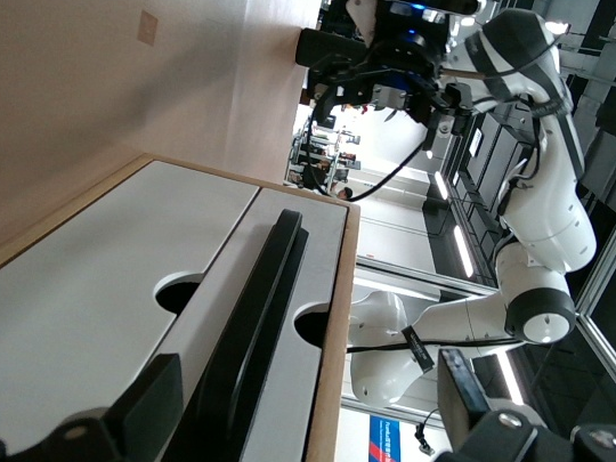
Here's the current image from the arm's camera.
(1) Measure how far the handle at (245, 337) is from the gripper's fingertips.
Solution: 0.042 m
